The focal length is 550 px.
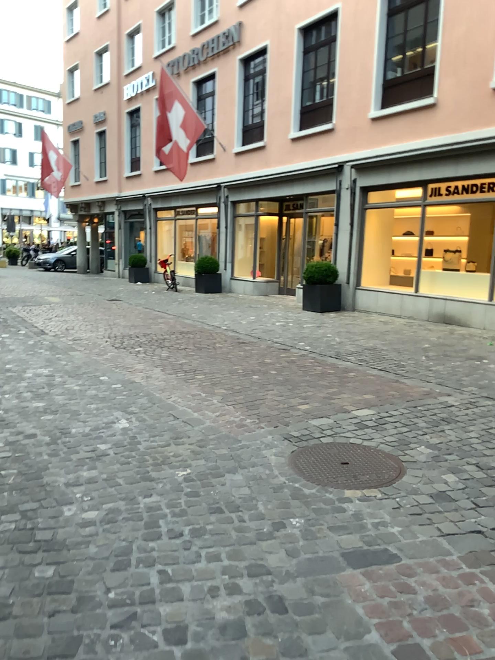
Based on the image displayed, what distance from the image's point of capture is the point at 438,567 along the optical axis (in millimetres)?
2340

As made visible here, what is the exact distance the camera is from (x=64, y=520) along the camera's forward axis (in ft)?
8.63

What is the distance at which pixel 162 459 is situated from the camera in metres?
3.46

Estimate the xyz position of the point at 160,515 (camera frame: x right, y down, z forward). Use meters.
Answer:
(-0.43, 0.96, 2.72)

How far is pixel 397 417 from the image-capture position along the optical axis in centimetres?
435

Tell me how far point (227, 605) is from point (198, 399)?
282cm

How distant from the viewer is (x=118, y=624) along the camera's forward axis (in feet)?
6.35

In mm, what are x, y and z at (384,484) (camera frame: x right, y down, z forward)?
(792, 932, 3148)

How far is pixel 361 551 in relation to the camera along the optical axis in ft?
8.07

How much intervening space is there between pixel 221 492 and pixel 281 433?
1080mm

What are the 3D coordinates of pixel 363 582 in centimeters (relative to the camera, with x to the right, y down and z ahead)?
(48, 106, 222)

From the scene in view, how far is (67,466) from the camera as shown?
3.27 m

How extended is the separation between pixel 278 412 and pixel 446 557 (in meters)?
2.19

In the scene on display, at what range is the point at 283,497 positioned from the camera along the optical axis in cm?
299

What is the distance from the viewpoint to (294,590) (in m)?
2.17

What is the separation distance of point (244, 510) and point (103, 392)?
2491 mm

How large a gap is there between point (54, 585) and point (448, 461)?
244cm
